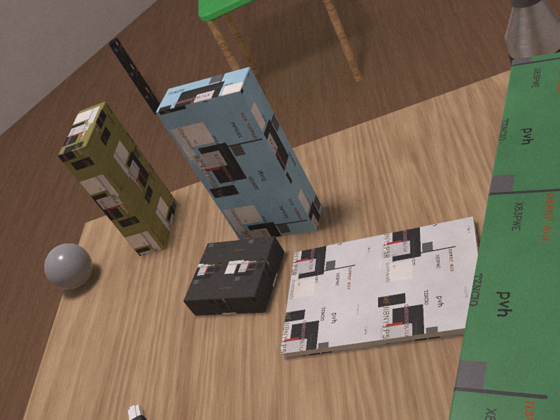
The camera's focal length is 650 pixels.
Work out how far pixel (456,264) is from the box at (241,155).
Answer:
~9.1 in
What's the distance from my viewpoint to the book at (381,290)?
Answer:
~23.5 in
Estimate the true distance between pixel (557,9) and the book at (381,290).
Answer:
~74.8 in
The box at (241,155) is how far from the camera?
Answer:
~25.4 in
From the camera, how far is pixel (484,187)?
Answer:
~25.5 in
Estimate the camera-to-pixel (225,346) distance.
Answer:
~25.2 in
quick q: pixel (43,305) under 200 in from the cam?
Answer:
yes
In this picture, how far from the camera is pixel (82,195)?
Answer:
~101.3 in
